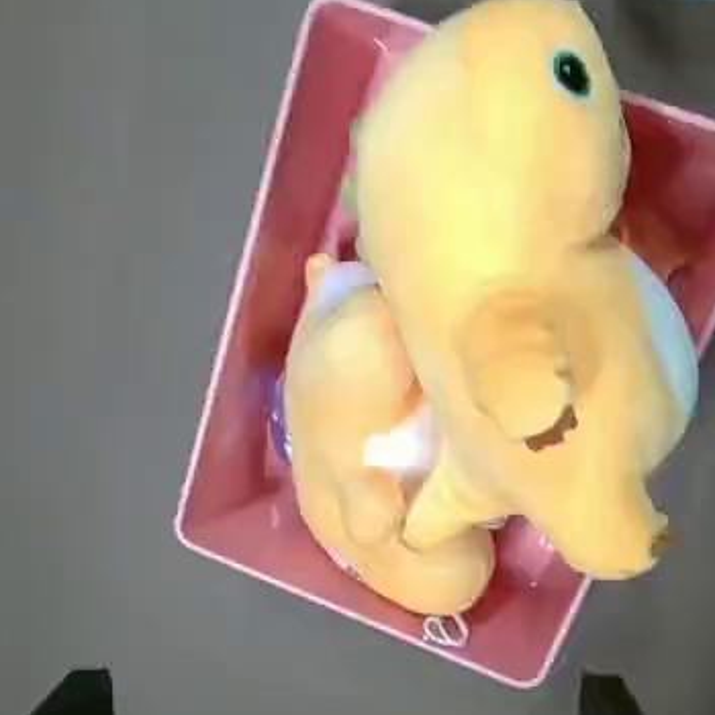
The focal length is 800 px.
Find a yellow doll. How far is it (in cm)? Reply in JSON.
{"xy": [546, 344], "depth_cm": 29.6}
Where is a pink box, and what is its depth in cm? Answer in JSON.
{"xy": [705, 186], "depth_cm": 44.4}
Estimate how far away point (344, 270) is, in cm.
45.5
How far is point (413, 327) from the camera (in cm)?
35.1
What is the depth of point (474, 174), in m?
0.310
